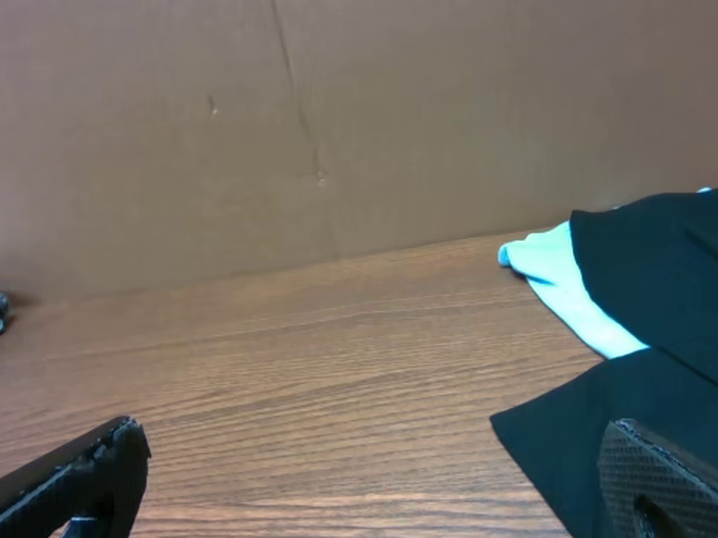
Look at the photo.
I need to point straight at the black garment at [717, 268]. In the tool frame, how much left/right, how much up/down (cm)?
right: 27.8 cm, then down: 9.2 cm
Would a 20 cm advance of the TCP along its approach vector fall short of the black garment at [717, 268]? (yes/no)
yes
